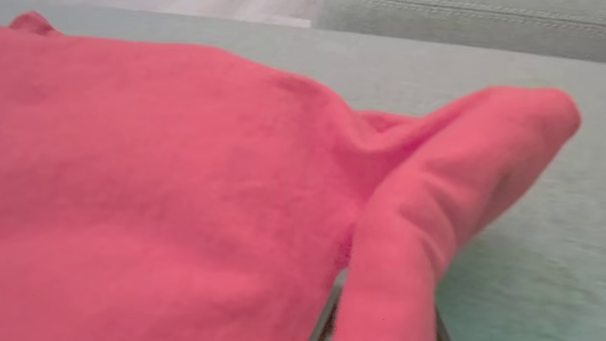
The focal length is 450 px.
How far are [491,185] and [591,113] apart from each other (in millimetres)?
128

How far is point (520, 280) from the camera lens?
0.385ft

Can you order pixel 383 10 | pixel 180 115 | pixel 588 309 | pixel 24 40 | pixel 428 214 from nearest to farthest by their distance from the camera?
pixel 428 214, pixel 588 309, pixel 180 115, pixel 24 40, pixel 383 10

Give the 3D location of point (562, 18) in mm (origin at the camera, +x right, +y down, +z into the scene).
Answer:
(204, -121, 349)

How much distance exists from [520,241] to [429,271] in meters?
0.070

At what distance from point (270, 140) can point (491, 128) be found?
56mm

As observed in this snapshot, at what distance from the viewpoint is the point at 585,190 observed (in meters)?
0.143

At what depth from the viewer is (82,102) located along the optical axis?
0.465ft

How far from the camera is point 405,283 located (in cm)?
6.9

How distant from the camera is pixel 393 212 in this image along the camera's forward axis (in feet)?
0.260

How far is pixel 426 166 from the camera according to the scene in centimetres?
8.7

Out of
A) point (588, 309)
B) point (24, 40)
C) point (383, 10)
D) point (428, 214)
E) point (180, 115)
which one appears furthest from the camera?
point (383, 10)

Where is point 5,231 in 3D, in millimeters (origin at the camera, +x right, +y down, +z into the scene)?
(-72, 15, 120)

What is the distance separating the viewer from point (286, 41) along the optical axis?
0.890ft

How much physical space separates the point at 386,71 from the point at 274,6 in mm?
1098

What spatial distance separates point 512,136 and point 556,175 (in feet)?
0.231

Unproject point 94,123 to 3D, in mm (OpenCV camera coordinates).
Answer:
(-56, -12, 135)

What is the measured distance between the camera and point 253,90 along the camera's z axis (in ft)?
0.447

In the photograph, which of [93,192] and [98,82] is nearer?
[93,192]

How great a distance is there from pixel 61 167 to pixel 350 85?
13.0 centimetres

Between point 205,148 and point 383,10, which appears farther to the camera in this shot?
point 383,10

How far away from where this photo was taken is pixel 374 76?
0.737 feet

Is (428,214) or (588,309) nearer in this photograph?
(428,214)
